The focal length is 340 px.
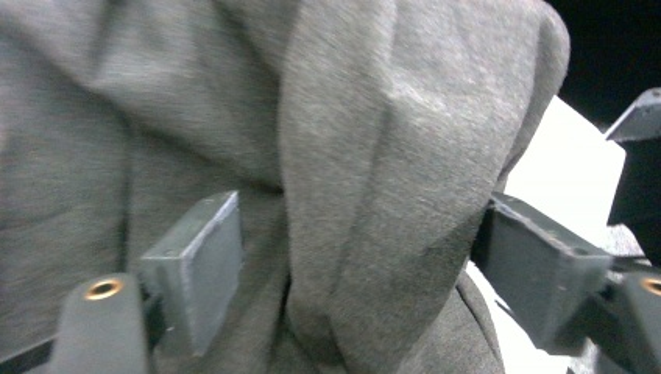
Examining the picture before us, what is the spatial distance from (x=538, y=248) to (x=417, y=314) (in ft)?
0.114

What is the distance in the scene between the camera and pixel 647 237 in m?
1.145

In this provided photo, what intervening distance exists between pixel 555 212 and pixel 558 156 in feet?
0.243

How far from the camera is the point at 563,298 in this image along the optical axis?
0.067m

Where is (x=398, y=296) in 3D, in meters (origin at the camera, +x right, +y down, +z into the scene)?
(0.018, 0.029, 0.088)

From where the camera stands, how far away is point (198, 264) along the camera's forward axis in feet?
0.238

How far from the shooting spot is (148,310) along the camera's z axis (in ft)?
0.207

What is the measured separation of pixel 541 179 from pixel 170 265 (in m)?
0.354

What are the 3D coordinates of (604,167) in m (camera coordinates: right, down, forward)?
(0.295, -0.021, 0.361)

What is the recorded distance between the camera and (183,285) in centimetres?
6.8

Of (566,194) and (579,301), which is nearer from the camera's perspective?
(579,301)

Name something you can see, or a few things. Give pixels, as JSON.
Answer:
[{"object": "cloth", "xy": [374, 156]}]

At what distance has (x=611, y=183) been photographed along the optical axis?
35.3cm

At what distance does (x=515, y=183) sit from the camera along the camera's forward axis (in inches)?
12.45

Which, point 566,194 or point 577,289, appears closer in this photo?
point 577,289

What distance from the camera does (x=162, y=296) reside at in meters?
0.068
